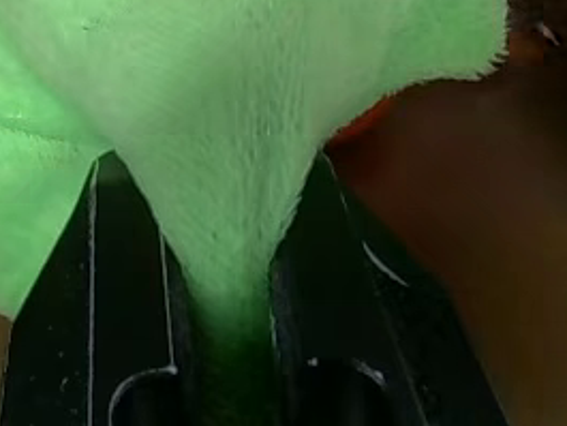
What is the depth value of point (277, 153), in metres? Approximately 0.069 m.
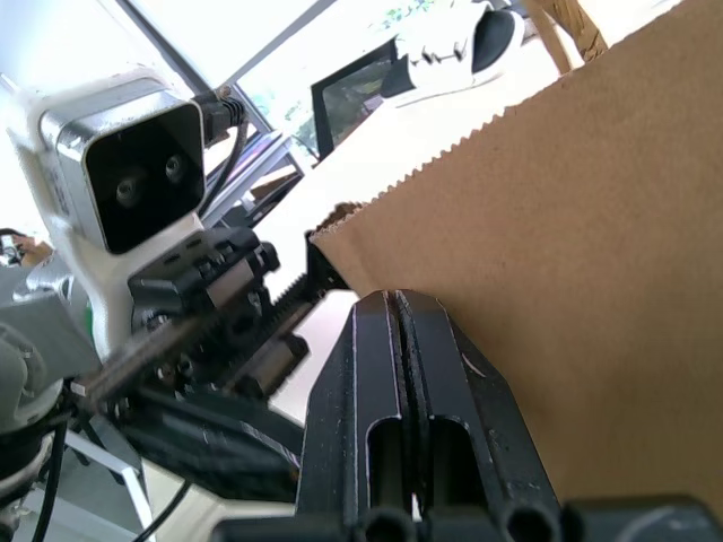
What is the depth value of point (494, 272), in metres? Approximately 0.090 m.
